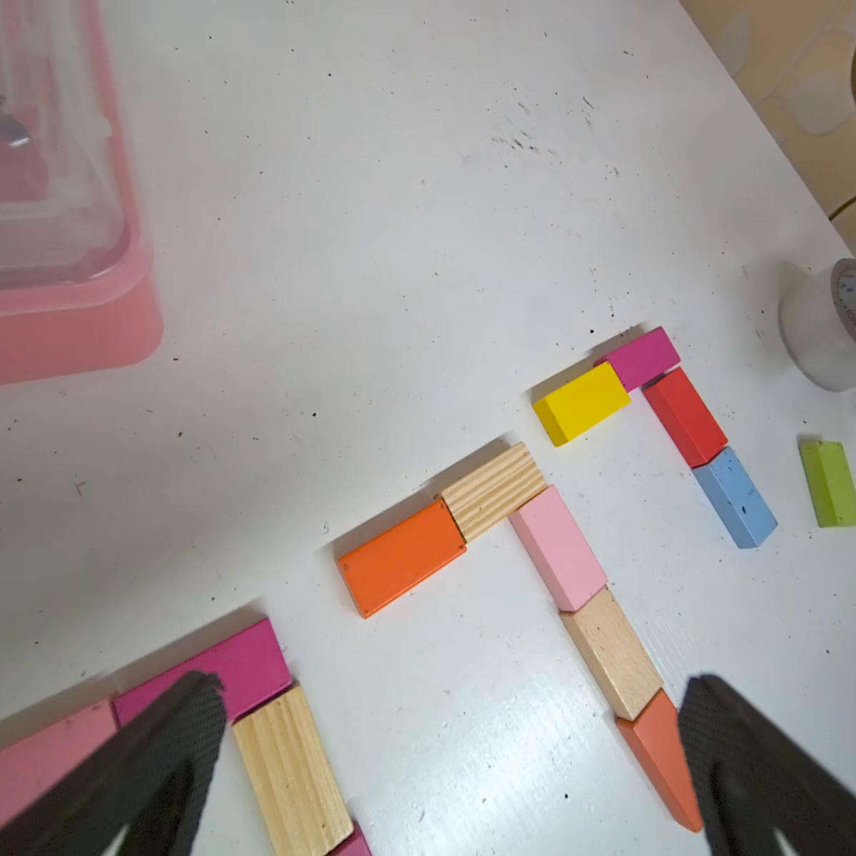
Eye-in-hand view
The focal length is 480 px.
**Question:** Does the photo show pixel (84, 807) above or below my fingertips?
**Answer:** below

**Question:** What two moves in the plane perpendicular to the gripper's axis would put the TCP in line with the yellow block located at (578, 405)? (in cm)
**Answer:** right by 7.7, then down by 3.5

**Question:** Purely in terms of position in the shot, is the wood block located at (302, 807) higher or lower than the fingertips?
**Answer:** lower

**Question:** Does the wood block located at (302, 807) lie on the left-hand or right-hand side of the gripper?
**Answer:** left

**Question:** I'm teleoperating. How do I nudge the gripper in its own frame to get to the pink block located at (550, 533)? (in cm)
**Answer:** right by 5.3, then down by 8.1, then forward by 14.9

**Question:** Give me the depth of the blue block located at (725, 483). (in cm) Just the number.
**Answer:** 32.4

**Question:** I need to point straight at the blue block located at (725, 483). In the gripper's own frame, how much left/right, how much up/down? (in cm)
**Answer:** right by 18.3, then down by 9.0

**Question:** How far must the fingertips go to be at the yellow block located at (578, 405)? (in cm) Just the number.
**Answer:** 22.5

